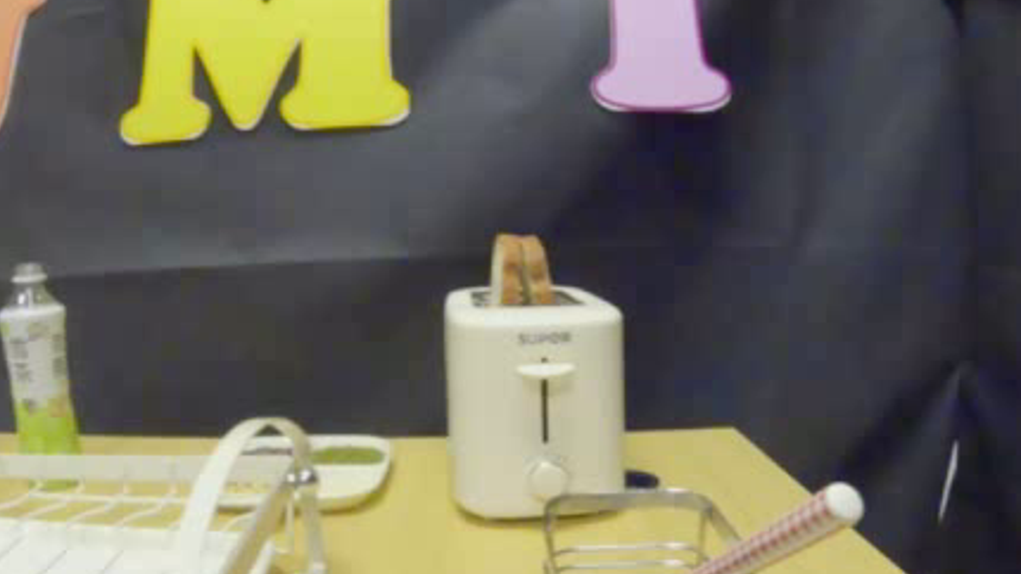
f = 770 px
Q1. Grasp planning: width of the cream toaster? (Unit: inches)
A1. 4.6

